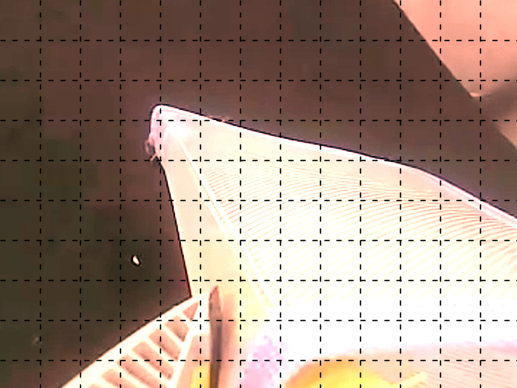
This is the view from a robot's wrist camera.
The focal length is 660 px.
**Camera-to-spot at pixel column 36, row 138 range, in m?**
Approximately 0.334 m

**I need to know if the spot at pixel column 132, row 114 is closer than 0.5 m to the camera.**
Yes

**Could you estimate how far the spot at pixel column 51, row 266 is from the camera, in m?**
Approximately 0.317 m

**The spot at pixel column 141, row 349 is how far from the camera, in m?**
Approximately 0.112 m

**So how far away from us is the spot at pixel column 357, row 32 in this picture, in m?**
Approximately 0.414 m

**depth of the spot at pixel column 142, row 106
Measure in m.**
Approximately 0.356 m

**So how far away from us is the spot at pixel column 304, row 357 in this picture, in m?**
Approximately 0.100 m

